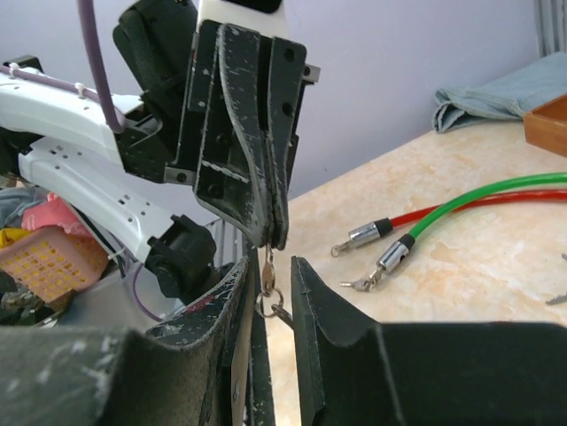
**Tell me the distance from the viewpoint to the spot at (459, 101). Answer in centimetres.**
Looks like 63.6 centimetres.

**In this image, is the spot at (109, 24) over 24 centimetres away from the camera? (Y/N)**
Y.

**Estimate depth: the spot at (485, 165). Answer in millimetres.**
It's 523 millimetres away.

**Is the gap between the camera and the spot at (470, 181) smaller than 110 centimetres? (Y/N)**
Y.

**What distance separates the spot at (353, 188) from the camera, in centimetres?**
It's 65.1 centimetres away.

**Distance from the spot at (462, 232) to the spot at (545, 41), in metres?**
Around 0.547 metres, point to point.

